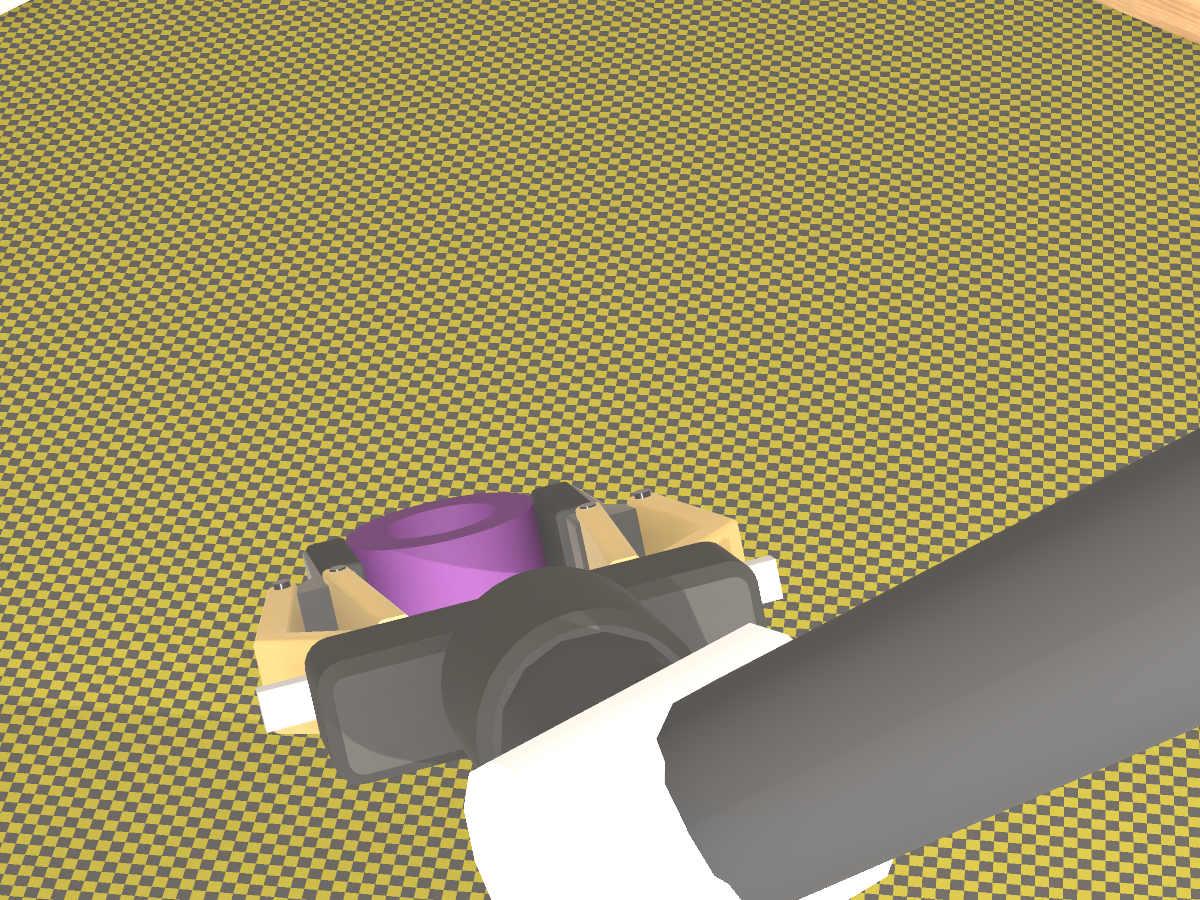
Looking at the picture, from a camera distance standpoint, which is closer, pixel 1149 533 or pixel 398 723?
pixel 1149 533

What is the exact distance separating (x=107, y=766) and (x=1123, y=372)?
1.047 metres

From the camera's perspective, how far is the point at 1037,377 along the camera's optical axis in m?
2.799

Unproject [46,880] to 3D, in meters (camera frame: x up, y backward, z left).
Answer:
(-0.345, -2.329, 0.444)

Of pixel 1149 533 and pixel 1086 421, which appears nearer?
pixel 1149 533

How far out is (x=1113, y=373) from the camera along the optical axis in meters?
2.801

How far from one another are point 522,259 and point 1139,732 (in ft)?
8.261

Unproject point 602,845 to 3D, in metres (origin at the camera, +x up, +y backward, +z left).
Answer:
(-0.070, -0.515, 0.000)

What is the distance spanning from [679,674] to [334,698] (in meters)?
0.134

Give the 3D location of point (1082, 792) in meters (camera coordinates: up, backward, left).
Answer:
(-0.280, -2.378, -0.395)

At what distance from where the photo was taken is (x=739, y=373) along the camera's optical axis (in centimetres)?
281.4

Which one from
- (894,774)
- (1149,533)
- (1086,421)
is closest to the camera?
(1149,533)

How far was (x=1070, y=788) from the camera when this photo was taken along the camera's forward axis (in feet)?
7.814

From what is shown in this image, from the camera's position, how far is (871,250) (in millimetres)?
2965

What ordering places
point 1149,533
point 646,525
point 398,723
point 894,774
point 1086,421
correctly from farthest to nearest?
1. point 1086,421
2. point 646,525
3. point 398,723
4. point 894,774
5. point 1149,533

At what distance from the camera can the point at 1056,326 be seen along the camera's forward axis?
2.861 meters

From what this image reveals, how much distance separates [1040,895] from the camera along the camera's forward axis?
2293mm

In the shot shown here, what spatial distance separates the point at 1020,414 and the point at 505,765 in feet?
7.434

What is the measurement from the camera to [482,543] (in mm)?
781

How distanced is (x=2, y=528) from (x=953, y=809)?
2.253 meters

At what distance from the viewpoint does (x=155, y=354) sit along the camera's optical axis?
2858mm

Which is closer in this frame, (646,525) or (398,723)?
(398,723)

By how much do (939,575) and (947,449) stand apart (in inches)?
88.46
